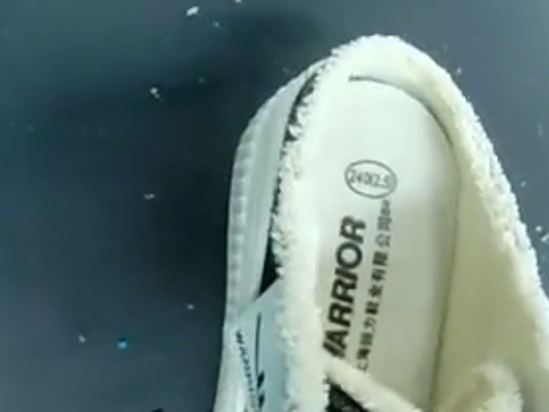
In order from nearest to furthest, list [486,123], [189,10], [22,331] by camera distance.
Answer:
1. [22,331]
2. [189,10]
3. [486,123]

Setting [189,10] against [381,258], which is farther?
[189,10]

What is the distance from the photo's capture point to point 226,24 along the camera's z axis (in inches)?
6.15

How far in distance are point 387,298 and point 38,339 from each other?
0.407ft

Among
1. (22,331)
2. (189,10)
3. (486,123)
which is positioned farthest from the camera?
(486,123)

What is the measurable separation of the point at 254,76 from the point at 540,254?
17.3cm

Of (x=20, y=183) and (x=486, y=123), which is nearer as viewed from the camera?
(x=20, y=183)

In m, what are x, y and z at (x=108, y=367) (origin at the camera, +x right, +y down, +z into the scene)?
(-0.060, 0.058, 0.135)

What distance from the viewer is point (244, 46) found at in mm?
157

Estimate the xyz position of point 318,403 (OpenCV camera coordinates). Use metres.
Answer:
(0.010, 0.040, 0.079)

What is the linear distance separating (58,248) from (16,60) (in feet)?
0.252

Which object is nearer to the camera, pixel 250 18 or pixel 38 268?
pixel 38 268

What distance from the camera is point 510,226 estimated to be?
0.112m

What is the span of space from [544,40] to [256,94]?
0.201 metres

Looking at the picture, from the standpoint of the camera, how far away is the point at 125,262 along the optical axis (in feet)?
0.461

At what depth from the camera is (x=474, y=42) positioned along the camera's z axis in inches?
7.58

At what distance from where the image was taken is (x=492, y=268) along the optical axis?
0.371ft

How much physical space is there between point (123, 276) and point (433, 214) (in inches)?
4.26

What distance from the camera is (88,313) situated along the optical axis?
135 millimetres

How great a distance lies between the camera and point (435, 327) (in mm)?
132

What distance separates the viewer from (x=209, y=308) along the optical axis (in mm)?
148

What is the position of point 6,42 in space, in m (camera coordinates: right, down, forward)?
(-0.102, -0.070, 0.132)
